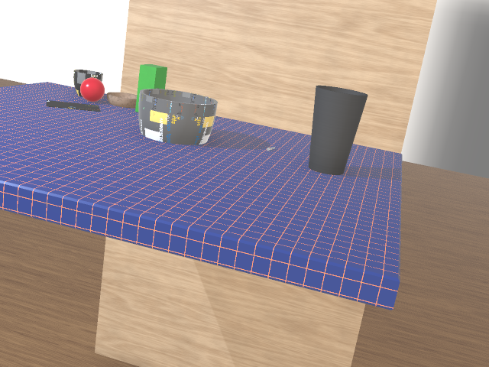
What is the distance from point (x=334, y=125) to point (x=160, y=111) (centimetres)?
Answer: 24 cm
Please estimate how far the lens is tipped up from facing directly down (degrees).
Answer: 74°
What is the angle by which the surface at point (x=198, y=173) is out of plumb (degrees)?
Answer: 90°
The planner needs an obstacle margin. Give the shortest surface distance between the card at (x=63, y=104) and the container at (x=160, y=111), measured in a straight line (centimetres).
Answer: 12 cm
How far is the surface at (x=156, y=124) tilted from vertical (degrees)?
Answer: 8°
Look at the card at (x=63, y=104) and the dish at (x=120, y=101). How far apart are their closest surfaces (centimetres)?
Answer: 3 cm
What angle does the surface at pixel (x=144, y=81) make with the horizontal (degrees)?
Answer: 90°
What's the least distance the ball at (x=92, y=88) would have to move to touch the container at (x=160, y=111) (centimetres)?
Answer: 17 cm
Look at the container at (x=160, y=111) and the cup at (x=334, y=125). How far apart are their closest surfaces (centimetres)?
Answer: 14 cm
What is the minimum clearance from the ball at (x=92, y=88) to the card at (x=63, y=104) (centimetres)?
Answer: 2 cm
